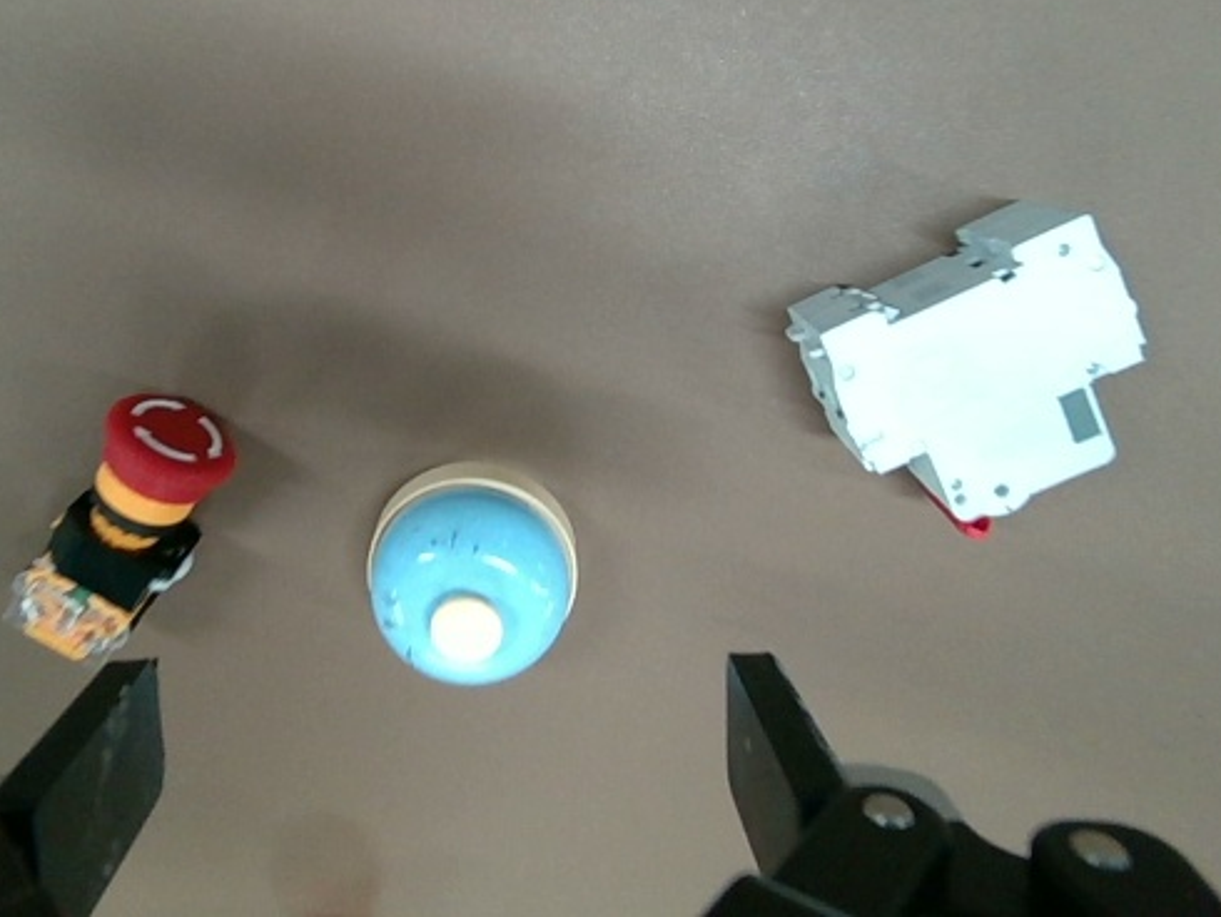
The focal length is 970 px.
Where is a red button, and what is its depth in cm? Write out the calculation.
Pixel: (165, 444)
Endpoints: (106, 444), (236, 453)
Span in pixels = √((236 − 106)² + (453 − 444)²) = 130 px
Actual span ≈ 3.6 cm
Distance = focal length × actual span / span in pixels = 970 × 3.6 / 130 = 26.9 cm
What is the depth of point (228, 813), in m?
0.326
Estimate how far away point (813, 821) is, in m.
0.109
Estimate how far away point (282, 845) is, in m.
0.329
